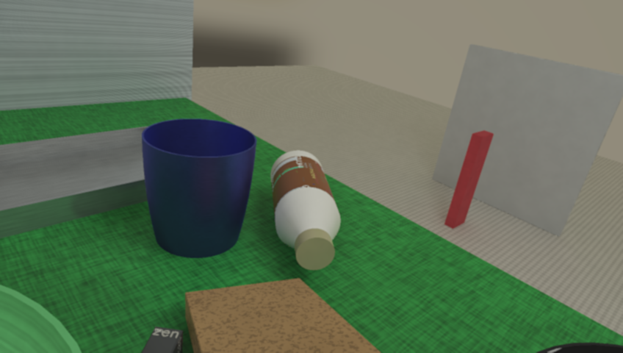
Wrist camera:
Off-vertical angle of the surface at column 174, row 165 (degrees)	1 deg
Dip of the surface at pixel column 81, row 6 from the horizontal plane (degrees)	90 deg
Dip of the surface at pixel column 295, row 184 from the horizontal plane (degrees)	25 deg
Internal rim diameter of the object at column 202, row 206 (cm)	9 centimeters
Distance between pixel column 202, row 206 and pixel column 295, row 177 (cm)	10 centimeters
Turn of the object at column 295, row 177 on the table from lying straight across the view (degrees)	82 deg
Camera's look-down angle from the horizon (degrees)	24 deg
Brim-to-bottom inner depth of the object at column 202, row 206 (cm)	9 centimeters
